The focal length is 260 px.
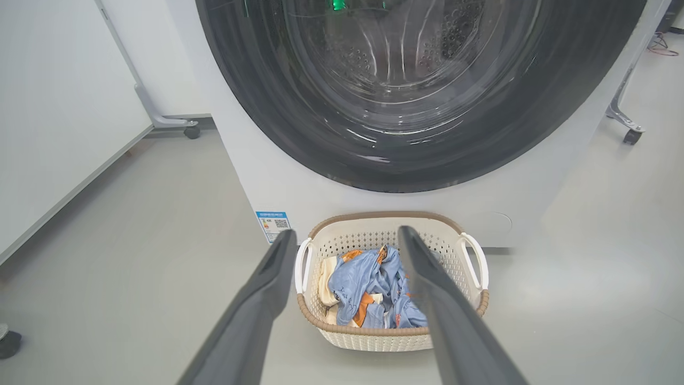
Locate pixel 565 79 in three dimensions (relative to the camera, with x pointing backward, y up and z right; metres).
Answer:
(-0.304, 0.151, 0.267)

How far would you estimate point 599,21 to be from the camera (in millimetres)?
262

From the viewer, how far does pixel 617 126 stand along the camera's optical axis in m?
0.962

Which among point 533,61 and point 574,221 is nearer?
point 533,61

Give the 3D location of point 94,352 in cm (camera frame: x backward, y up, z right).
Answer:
(-48.2, -29.1, -49.0)

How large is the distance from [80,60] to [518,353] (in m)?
1.318

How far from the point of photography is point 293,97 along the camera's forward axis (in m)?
0.372

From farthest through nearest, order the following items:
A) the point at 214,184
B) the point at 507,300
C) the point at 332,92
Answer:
the point at 214,184 > the point at 507,300 > the point at 332,92

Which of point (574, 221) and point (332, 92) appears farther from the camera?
point (574, 221)

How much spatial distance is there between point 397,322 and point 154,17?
1110mm

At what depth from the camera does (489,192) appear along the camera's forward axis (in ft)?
1.535

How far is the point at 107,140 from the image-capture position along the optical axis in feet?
2.707

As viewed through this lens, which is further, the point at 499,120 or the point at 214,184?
the point at 214,184

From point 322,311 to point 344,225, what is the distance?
0.164 m

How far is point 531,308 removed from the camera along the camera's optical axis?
0.499 m

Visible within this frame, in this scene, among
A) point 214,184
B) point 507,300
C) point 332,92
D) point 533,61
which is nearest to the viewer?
point 533,61

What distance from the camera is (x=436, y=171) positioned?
40.5cm

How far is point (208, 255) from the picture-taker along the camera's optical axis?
25.21 inches

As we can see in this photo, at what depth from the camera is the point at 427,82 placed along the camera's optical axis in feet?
1.280

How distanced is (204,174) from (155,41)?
47.1 cm

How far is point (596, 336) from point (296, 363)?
54.5 centimetres

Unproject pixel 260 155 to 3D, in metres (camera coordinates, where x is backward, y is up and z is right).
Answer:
(-0.455, 0.085, -0.146)

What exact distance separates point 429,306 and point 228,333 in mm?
57
